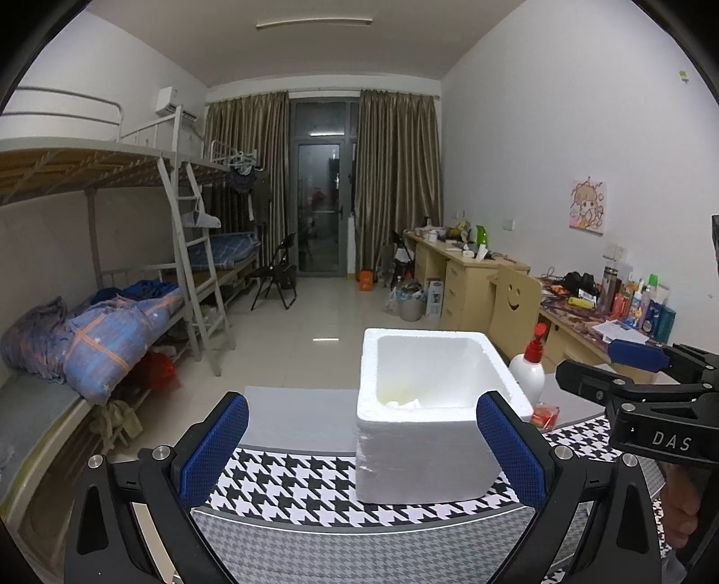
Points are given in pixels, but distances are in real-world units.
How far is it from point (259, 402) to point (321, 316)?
89.34 inches

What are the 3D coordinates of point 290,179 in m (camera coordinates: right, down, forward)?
(-0.969, -1.824, 3.379)

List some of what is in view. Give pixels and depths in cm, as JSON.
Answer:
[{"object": "houndstooth cloth", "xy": [292, 484], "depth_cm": 30.4}]

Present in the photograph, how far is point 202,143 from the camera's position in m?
2.883

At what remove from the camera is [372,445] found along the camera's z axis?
234 millimetres

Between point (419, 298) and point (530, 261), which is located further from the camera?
point (419, 298)

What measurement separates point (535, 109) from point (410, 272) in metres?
2.218

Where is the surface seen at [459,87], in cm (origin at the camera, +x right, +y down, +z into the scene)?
(119.6, -276.1, 239.8)

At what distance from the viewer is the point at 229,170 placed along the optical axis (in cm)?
222.7

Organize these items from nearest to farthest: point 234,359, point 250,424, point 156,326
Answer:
point 250,424 → point 156,326 → point 234,359

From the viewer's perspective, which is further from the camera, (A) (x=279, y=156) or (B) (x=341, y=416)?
(A) (x=279, y=156)

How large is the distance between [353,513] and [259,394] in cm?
28.7

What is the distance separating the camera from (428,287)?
8.456ft

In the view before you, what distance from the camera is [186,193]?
8.941 ft

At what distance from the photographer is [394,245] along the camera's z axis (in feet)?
10.795

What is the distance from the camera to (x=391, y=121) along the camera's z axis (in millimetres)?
3051

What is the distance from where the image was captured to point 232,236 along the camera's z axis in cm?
319.0

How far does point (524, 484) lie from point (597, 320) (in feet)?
3.973
